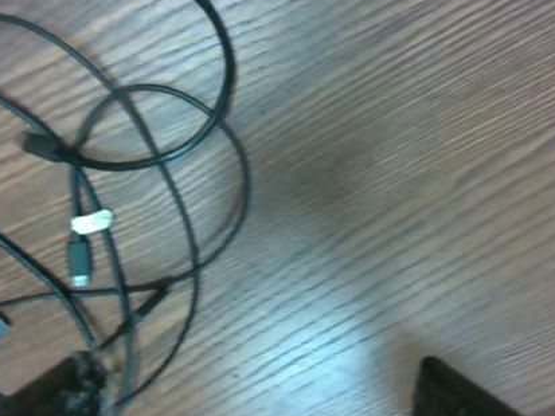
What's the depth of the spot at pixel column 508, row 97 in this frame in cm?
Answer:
24.3 centimetres
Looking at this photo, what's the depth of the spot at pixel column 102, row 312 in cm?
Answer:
26.6 centimetres
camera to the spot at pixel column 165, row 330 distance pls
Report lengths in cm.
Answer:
27.1 centimetres
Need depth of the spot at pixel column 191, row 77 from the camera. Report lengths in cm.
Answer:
23.4 centimetres
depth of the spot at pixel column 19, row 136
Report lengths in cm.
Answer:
23.8 centimetres
